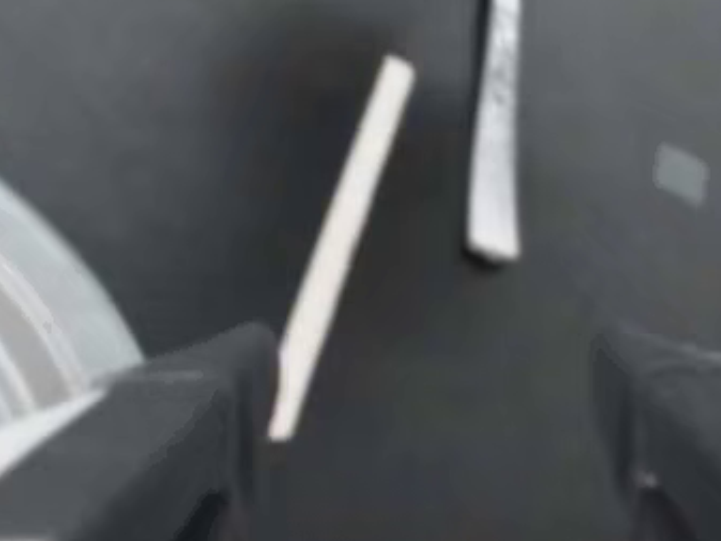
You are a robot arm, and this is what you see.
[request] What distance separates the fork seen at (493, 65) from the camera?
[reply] 18in
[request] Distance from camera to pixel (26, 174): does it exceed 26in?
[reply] No
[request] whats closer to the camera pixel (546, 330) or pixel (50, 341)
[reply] Pixel (50, 341)
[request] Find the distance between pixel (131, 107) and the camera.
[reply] 16in
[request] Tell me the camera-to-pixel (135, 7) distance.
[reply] 16in
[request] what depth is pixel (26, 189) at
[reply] 15in
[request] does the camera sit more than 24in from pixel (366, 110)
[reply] No
